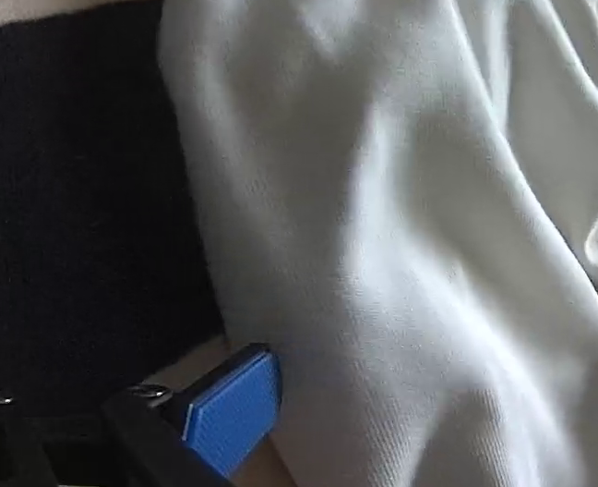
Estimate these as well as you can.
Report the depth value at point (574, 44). 11.0 in
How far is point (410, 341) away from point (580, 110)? 5.7 in
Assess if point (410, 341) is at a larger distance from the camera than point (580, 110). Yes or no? no
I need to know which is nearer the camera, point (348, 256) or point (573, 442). point (348, 256)
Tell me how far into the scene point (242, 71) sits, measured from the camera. 7.1 in
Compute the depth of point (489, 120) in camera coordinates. 8.3 in
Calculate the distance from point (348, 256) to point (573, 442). 7.6 in
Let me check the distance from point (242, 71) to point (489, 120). 3.2 in
